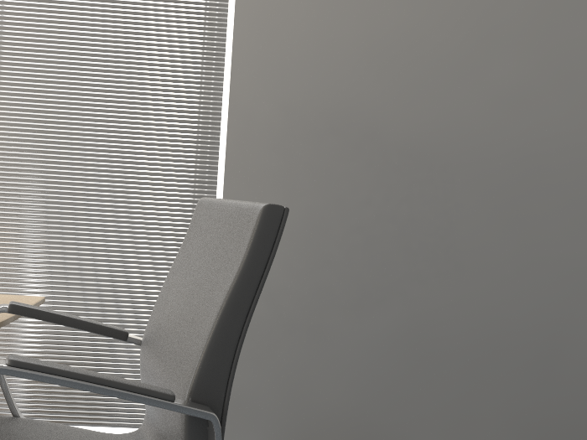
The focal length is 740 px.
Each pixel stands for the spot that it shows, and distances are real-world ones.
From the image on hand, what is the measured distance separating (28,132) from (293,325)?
1.31 metres

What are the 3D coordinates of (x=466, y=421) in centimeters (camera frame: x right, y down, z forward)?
(70, 82, 309)

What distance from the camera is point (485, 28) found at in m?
3.04

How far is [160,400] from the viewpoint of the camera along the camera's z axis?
1193mm

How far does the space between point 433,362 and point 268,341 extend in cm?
67

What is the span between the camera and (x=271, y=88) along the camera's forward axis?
2.94 metres

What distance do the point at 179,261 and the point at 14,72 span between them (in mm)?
1628

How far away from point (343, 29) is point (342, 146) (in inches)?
18.3

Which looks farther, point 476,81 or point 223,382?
point 476,81

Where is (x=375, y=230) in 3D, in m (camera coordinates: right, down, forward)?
(0.33, 0.04, 3.02)

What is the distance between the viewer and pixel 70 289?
2937 mm

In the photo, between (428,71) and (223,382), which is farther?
(428,71)

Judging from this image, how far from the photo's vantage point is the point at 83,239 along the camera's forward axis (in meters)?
2.94

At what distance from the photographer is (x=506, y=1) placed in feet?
10.00

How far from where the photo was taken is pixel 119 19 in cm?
293

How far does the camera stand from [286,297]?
298cm

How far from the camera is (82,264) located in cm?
294

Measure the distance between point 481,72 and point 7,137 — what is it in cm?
192

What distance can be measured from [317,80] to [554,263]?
4.02ft

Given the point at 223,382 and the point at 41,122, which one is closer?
the point at 223,382

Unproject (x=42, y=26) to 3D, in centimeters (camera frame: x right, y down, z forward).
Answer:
(-100, -77, 288)
